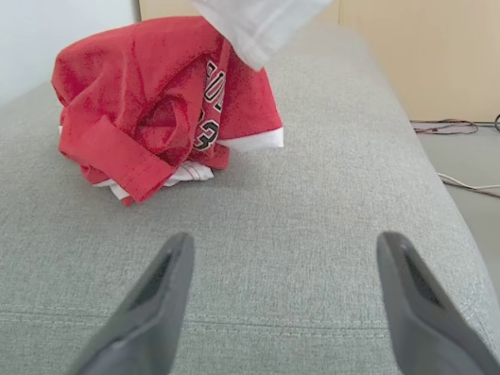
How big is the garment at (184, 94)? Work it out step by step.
Real span: about 14.9 cm
Edges: (60, 137), (256, 70)
Span in the image = sqrt((256 - 60)^2 + (137 - 70)^2) = 207 px
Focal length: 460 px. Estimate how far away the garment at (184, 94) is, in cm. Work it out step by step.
Depth = focal length * real span / span in the image = 460 * 14.9 / 207 = 33.1 cm
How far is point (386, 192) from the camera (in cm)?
37.2
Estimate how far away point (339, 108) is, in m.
0.502
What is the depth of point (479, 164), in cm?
121.3
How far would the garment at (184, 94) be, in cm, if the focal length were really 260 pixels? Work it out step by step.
Depth = focal length * real span / span in the image = 260 * 14.9 / 207 = 18.7 cm
